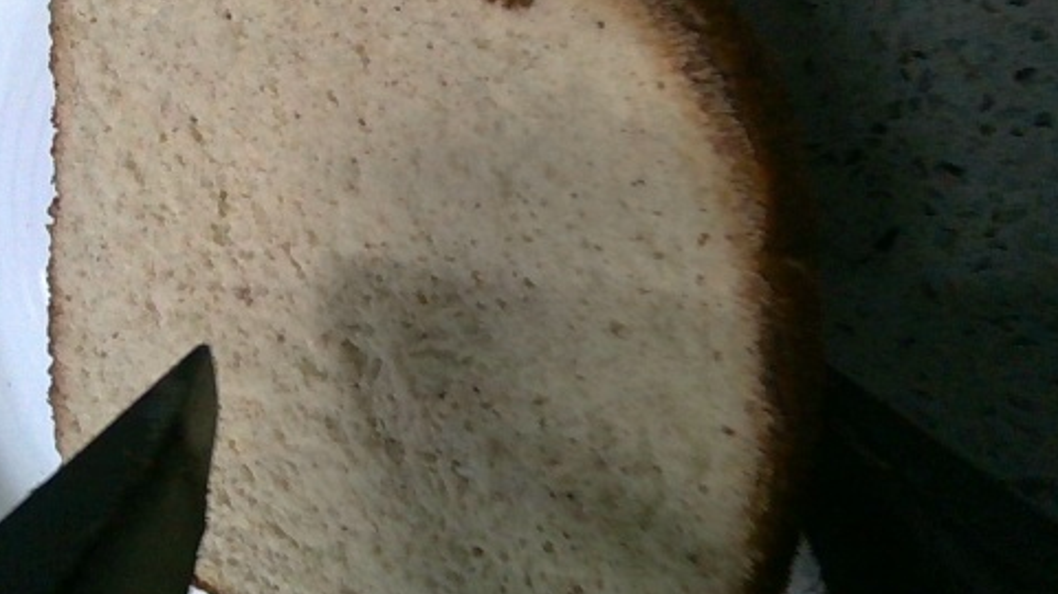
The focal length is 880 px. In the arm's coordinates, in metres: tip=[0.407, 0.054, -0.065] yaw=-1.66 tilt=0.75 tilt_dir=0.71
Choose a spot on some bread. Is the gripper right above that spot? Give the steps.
Bread: at (408, 276)
Where the gripper would land: (477, 370)
Gap right in the picture: about -0.011 m
Gap up in the picture: about 0.010 m
Picture right, in the arm's axes = (cos(yaw), sin(yaw)) = (cos(-1.66), sin(-1.66)) = (-0.089, -0.996)
Picture up, in the arm's axes = (-sin(yaw), cos(yaw)) = (0.996, -0.089)
Move = gap right * picture right + gap up * picture up = -0.011 * (-0.089, -0.996) + 0.010 * (0.996, -0.089) = (0.011, 0.010) m
Target = tip + move = (0.407, 0.054) + (0.011, 0.010) = (0.418, 0.064) m
Length of the move = sqrt(0.011^2 + 0.010^2) = 0.015 m
Lined up (within 0.02 m)? 0.015 < 0.02, so yes
